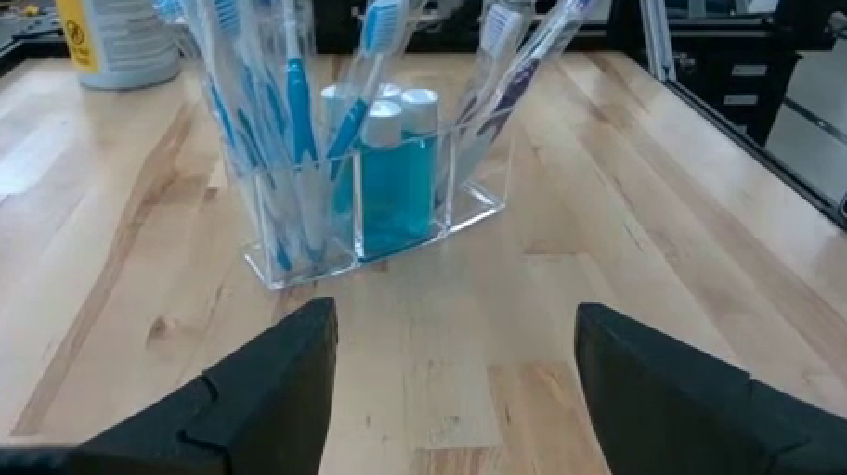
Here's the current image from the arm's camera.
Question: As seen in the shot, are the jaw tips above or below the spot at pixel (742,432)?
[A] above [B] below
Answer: [A] above

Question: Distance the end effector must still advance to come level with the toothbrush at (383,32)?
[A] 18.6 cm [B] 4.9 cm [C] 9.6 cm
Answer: [A] 18.6 cm

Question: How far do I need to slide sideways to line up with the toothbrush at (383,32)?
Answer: Left 1.9 cm

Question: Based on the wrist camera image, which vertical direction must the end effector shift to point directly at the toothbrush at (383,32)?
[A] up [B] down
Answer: [A] up

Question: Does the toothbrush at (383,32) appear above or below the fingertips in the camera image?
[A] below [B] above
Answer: [B] above

